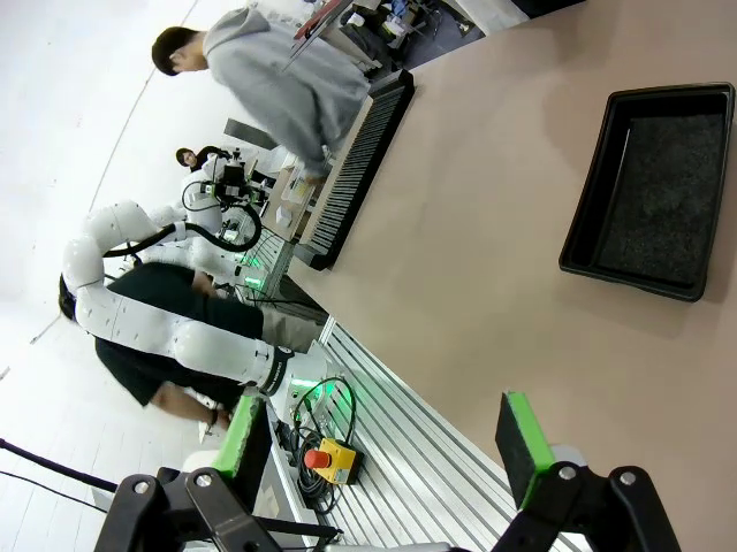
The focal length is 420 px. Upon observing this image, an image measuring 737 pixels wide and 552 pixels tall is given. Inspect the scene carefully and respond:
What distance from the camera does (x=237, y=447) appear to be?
0.109m

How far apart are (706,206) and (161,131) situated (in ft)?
16.948

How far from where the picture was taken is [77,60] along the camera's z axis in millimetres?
3503

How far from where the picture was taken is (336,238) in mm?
861

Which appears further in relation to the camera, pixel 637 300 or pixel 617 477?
pixel 637 300

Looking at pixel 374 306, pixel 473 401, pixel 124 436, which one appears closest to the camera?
pixel 473 401

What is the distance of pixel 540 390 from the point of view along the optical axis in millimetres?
336

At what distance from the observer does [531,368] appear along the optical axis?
1.169 feet

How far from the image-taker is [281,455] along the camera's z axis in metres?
1.028

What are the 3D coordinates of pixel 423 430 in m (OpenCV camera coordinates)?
(0.091, 0.249, 0.672)

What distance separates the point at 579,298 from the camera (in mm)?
336

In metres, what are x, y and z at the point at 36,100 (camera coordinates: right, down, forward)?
(-3.998, -2.207, 3.425)

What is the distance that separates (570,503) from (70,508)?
340.6 cm

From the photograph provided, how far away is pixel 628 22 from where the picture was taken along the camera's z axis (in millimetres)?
358

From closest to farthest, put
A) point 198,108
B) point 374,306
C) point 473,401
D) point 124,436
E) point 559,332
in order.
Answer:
point 559,332 → point 473,401 → point 374,306 → point 124,436 → point 198,108

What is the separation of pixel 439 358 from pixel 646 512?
0.407m

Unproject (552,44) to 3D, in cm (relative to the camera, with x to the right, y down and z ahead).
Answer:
(25.9, -34.2, 48.0)

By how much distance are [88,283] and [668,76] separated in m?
1.083

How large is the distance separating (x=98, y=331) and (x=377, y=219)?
673mm

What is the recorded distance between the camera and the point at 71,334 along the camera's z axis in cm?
417.4

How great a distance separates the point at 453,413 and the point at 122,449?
3765 millimetres

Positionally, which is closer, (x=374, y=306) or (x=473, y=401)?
(x=473, y=401)

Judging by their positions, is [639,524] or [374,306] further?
[374,306]
